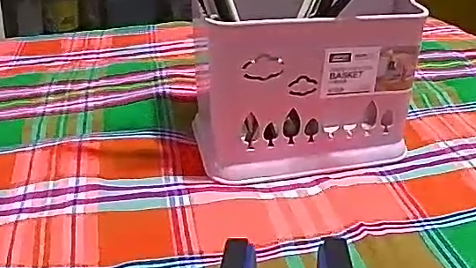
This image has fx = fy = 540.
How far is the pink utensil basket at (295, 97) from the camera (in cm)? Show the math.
Actual span ≈ 14.4 cm
Edge pixels: (198, 60), (415, 64)
Span in pixels = sqrt((415 - 198)^2 + (64 - 60)^2) = 217 px
Distance from the camera = focal length * actual span / span in pixels = 540 * 14.4 / 217 = 35.8 cm
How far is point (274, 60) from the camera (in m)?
0.327
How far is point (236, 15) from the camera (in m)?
0.323
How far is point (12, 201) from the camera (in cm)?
30.9
